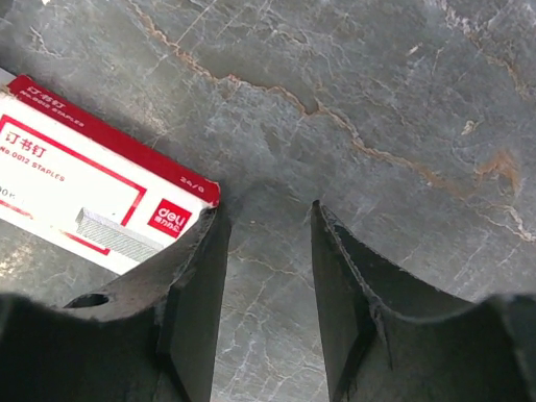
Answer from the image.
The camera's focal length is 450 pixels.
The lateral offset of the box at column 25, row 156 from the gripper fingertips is 2.7 in to the left.
